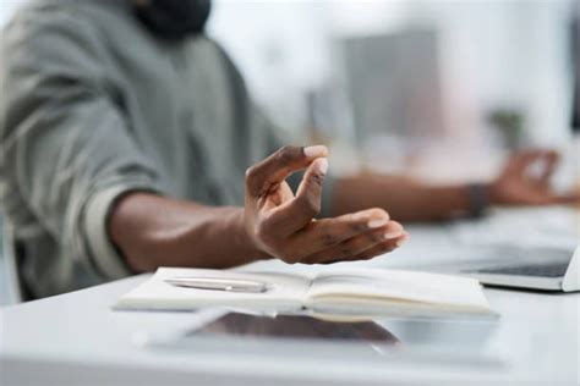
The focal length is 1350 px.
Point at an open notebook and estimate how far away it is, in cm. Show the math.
Pixel: (316, 293)
Opposite edges: (121, 297), (485, 297)
Apparent size = 485 − 121 = 364 px
True size ≈ 38.1 cm
Distance = focal length × true size / apparent size = 1350 × 38.1 / 364 = 141.3 cm
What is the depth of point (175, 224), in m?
1.898
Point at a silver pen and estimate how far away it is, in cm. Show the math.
Pixel: (219, 284)
Opposite edges: (164, 281), (267, 287)
Apparent size = √((267 − 164)² + (287 − 281)²) = 103 px
True size ≈ 11.4 cm
Distance = focal length × true size / apparent size = 1350 × 11.4 / 103 = 149.4 cm
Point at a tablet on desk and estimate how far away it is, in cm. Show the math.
Pixel: (340, 338)
Opposite edges: (152, 341), (499, 358)
Apparent size = √((499 − 152)² + (358 − 341)²) = 347 px
True size ≈ 32.6 cm
Distance = focal length × true size / apparent size = 1350 × 32.6 / 347 = 126.8 cm
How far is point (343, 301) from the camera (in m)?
1.396
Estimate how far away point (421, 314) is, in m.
1.375
